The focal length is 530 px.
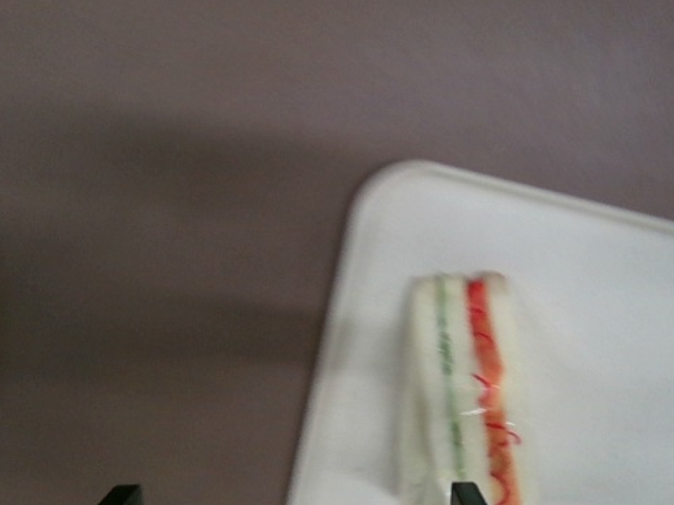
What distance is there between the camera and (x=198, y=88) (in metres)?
0.27

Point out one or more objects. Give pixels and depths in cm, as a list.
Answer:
- sandwich [470,421]: 27.0 cm

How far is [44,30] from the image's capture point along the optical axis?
0.27 meters

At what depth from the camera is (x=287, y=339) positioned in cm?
29.9

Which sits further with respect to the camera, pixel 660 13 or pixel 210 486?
pixel 210 486

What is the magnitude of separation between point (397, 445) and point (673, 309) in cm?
17.4

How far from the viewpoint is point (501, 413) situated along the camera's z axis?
27.3 centimetres

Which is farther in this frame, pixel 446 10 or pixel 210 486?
pixel 210 486

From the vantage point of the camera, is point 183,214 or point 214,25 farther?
point 183,214

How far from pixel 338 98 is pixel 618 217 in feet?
0.52

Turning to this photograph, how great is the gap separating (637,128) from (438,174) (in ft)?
0.33

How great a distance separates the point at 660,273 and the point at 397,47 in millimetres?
183

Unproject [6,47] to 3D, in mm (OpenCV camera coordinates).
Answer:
(-158, -98, 272)

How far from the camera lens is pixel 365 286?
0.29 meters

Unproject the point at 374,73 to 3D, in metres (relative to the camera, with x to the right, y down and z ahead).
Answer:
(0.018, -0.086, 0.262)

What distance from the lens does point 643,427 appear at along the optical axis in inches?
11.74

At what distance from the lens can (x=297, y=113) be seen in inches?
10.59

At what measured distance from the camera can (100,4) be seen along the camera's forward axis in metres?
0.26
